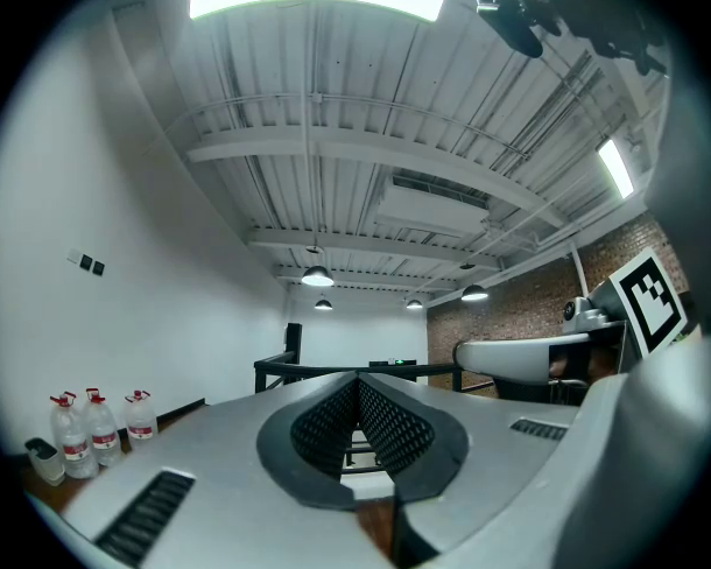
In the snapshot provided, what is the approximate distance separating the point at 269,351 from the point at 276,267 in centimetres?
224.7

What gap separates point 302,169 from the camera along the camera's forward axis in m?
1.83

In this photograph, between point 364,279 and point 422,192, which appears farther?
point 364,279

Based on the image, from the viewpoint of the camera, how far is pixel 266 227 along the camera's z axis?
292.9cm

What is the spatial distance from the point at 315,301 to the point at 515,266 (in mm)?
5630

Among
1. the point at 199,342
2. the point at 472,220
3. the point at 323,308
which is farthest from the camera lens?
the point at 323,308

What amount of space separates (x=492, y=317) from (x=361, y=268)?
140.51 inches

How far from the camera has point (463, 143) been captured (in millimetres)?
1367

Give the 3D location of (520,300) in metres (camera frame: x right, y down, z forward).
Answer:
(3.542, 0.364, 2.943)

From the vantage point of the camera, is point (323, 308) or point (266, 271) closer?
point (266, 271)

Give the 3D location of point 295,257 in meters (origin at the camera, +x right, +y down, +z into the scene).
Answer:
(-1.451, -0.660, 4.091)

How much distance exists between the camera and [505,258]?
3361 mm

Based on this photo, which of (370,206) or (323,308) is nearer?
(370,206)

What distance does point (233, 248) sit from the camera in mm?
2440

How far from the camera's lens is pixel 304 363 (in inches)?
202.12

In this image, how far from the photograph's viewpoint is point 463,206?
6.205ft

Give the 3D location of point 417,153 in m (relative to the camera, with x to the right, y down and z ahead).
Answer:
(0.591, -1.246, 1.376)

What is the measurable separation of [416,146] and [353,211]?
133.9 centimetres

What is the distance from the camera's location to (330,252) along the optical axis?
3.86m

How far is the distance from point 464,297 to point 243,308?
4180mm

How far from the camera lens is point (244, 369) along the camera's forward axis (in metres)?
2.87

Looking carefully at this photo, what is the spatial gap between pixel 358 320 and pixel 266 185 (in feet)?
15.50

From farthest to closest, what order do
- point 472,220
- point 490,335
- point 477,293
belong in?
1. point 490,335
2. point 477,293
3. point 472,220
